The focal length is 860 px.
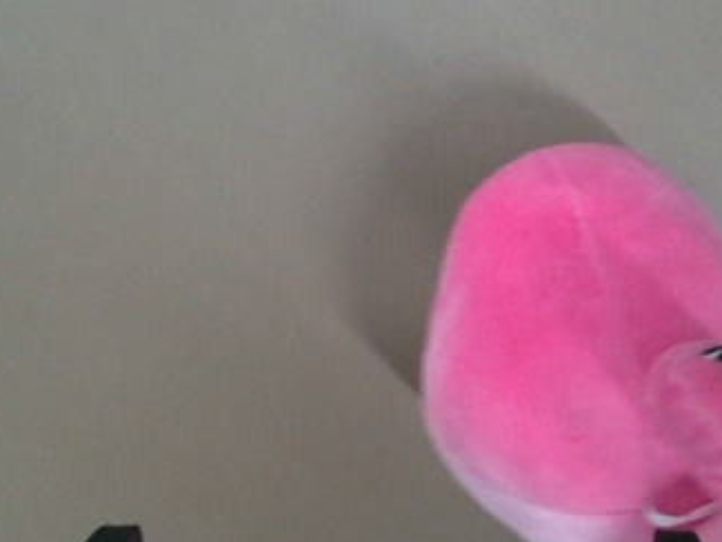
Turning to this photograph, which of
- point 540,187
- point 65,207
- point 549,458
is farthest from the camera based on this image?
point 65,207

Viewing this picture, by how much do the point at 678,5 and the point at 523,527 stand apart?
0.753 feet

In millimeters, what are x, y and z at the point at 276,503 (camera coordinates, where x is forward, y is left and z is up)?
(465, 44, -123)

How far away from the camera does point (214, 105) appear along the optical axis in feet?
1.339

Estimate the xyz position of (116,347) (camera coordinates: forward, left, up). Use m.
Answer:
(0.452, 0.123, -0.039)

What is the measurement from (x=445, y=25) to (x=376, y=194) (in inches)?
3.30

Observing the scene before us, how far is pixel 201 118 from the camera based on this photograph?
411 millimetres

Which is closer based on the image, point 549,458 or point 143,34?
point 549,458

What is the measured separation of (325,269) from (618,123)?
0.155 m

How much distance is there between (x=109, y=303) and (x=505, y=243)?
0.740ft

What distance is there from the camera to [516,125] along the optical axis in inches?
15.26

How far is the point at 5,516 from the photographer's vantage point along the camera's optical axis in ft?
1.618

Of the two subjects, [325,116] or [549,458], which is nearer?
[549,458]

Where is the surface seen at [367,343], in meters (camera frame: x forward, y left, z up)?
(0.430, -0.004, -0.036)

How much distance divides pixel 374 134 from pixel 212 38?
85 millimetres

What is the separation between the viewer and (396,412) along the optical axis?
0.439 meters

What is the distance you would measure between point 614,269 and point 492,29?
0.474ft

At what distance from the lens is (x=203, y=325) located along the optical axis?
44.2 cm

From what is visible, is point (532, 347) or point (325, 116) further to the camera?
point (325, 116)

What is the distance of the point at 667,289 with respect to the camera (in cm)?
27.6

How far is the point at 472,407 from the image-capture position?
310 mm

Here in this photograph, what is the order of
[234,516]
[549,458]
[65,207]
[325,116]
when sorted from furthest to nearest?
[234,516]
[65,207]
[325,116]
[549,458]

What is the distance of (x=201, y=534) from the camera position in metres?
0.478
